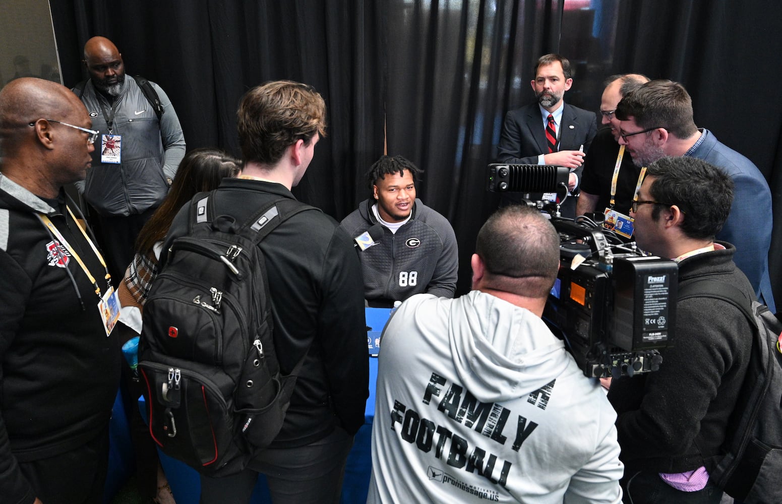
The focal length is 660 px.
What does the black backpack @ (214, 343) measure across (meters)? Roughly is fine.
0.3 meters
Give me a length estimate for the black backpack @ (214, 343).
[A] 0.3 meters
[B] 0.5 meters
[B]
